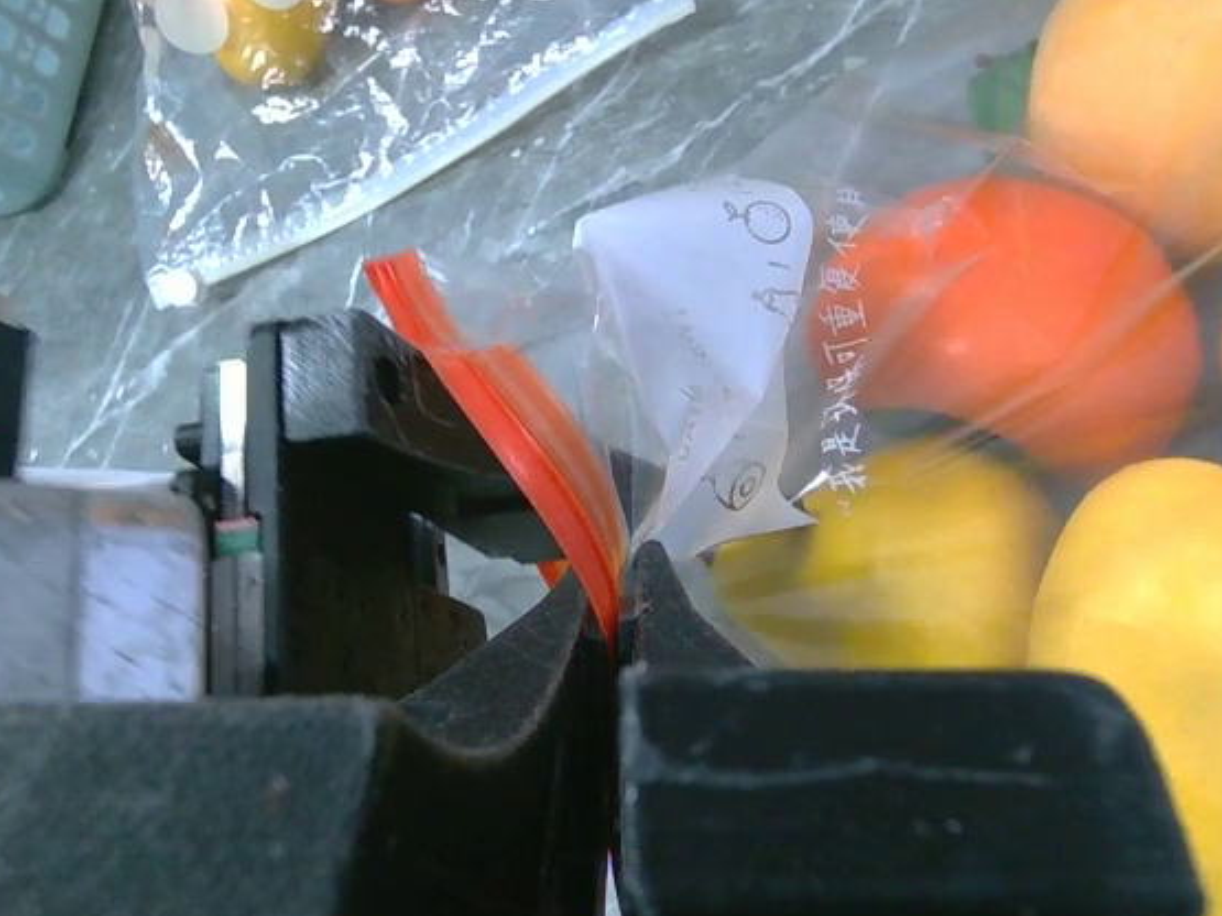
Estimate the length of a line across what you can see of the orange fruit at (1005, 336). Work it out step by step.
Real size: about 5.5 cm
Endpoints: (984, 427), (1042, 182)
Size in the image = sqrt((1042 - 984)^2 + (427 - 182)^2) = 252 px
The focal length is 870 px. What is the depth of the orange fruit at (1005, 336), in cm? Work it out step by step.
Distance = focal length * real size / size in the image = 870 * 5.5 / 252 = 19.0 cm
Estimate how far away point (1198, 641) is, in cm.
13.7
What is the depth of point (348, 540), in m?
0.136
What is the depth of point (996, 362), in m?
0.180
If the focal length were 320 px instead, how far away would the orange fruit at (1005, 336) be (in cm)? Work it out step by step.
Distance = focal length * real size / size in the image = 320 * 5.5 / 252 = 7.0 cm
